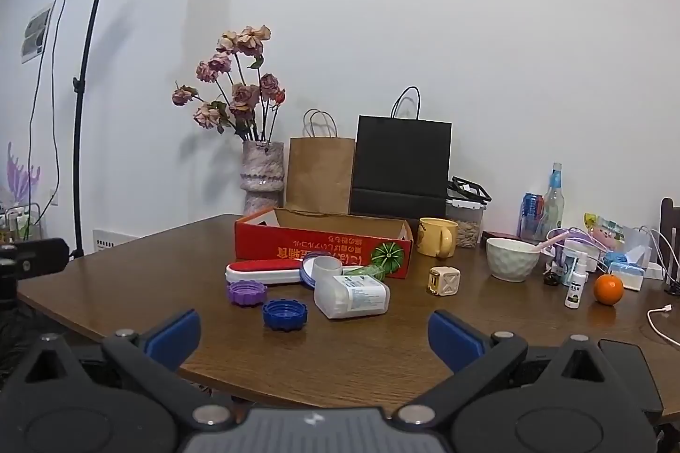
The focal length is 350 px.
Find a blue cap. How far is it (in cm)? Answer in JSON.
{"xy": [285, 314], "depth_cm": 40.7}
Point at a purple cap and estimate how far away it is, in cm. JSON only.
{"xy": [246, 292], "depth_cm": 45.7}
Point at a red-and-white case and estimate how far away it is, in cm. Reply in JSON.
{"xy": [262, 269], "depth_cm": 52.8}
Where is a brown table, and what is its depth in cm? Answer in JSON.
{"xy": [150, 271], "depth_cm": 55.0}
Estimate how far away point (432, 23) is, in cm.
88.6
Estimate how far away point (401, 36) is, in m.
0.92
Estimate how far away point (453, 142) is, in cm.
94.2
